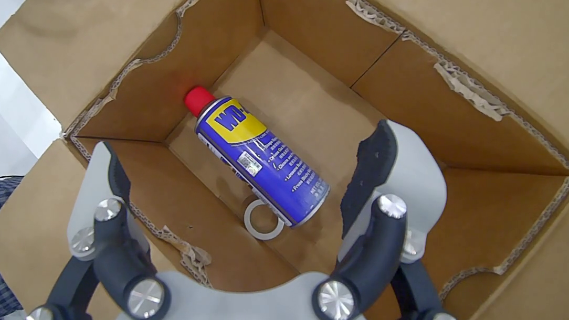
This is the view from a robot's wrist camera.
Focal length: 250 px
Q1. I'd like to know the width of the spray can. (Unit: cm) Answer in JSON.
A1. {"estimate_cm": 5.9}

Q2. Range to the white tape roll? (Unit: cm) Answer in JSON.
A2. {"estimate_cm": 30.6}

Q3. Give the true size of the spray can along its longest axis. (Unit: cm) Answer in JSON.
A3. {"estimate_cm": 19.8}

